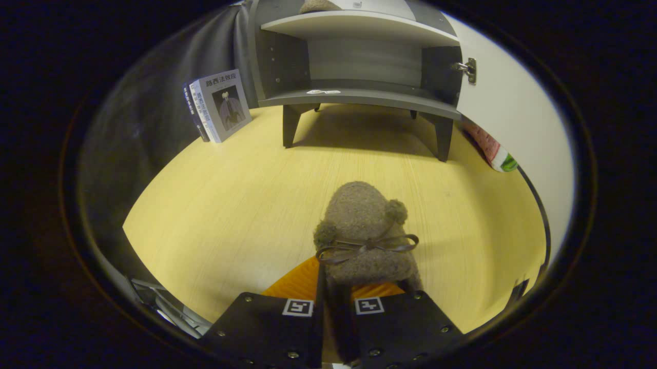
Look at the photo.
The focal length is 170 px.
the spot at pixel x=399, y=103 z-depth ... 8.3 in
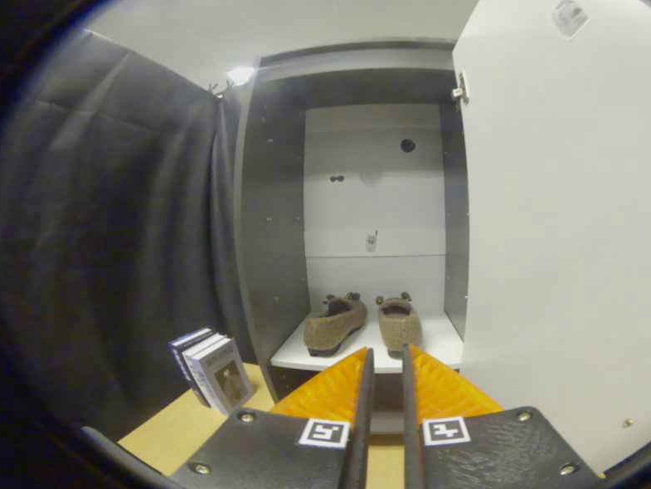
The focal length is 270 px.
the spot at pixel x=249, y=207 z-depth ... 16.1 in
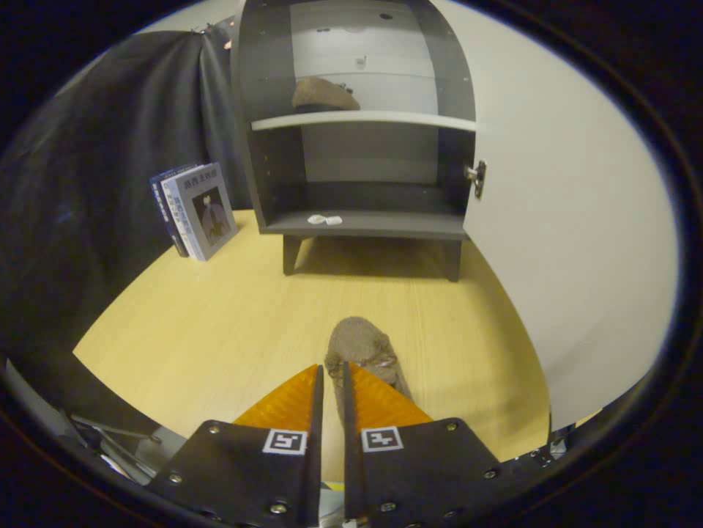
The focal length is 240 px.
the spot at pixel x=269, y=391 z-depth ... 10.4 in
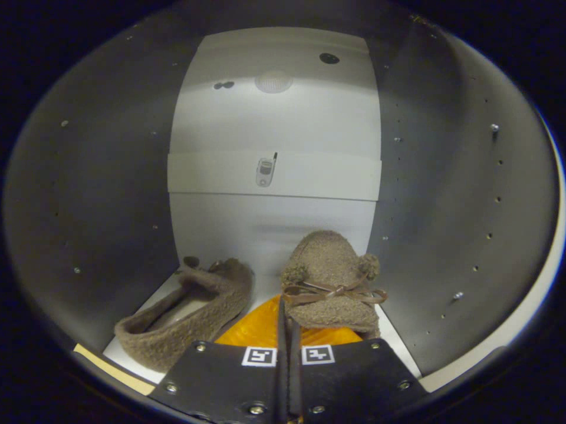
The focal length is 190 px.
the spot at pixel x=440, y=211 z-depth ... 5.4 in
